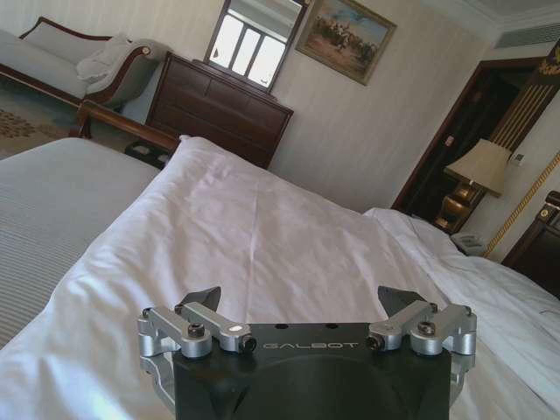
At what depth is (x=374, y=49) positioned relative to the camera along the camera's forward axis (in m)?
3.310

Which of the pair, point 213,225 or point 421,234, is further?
point 421,234

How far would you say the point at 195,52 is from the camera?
3.210 metres

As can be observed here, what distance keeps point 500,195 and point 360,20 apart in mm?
2013

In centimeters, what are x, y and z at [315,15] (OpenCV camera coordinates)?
(30.7, -184.6, 316.3)

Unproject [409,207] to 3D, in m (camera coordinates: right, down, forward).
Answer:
(1.413, -0.081, 3.838)

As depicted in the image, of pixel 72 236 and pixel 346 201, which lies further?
pixel 346 201

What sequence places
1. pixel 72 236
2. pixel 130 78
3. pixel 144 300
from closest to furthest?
pixel 144 300
pixel 72 236
pixel 130 78

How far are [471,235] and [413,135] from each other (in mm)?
1597

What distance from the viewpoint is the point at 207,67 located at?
9.747 feet

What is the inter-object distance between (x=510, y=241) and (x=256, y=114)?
7.162 ft

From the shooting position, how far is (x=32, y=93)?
2969mm

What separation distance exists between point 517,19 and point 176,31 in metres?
3.117

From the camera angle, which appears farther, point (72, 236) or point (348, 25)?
point (348, 25)

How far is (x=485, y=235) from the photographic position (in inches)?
99.57

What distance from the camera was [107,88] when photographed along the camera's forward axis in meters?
2.606

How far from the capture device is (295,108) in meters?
3.464

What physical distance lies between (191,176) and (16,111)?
217.7 cm

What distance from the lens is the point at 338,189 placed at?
150.13 inches

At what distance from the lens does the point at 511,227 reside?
2.348 meters

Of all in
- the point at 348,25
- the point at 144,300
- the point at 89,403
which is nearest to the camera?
the point at 89,403

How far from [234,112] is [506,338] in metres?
2.590

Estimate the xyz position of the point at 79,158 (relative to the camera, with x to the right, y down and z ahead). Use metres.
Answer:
(-0.786, -0.218, 1.324)
